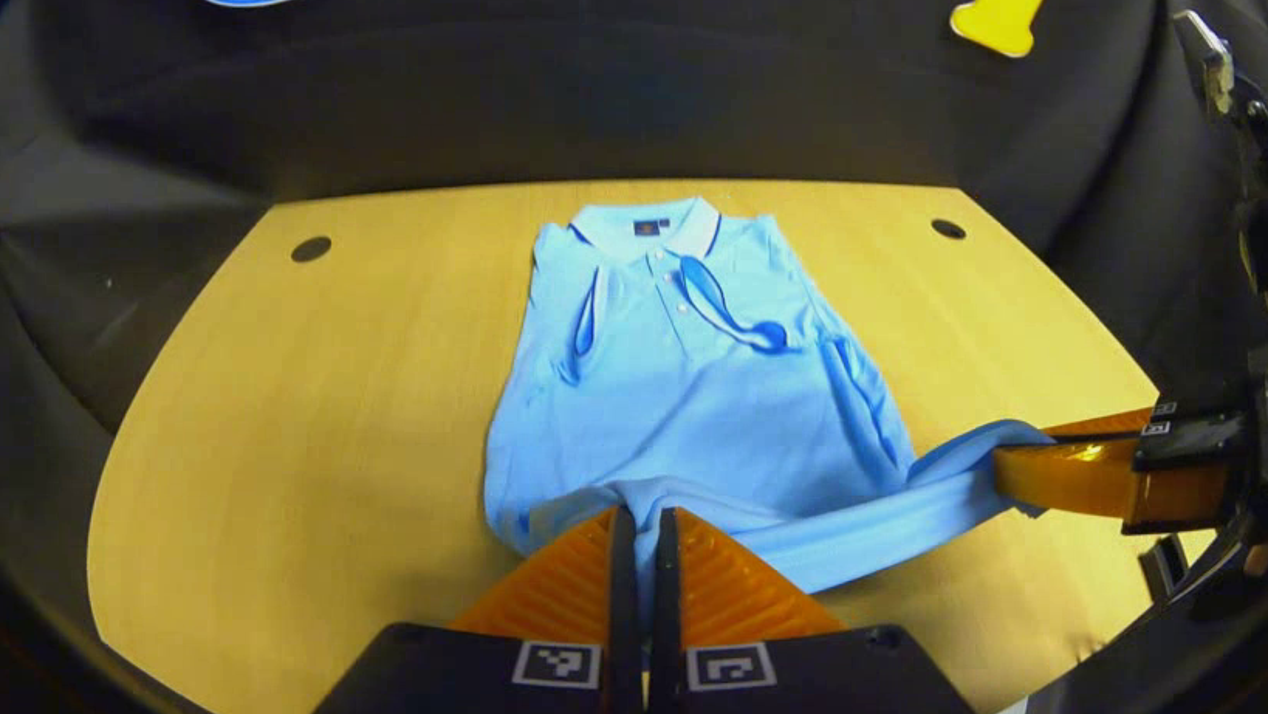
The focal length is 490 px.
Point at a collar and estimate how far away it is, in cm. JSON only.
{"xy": [601, 225], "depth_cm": 55.4}
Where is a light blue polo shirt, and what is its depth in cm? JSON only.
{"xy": [697, 398], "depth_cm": 36.7}
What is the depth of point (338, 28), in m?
0.355
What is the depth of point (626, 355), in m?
0.404
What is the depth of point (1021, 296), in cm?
49.6
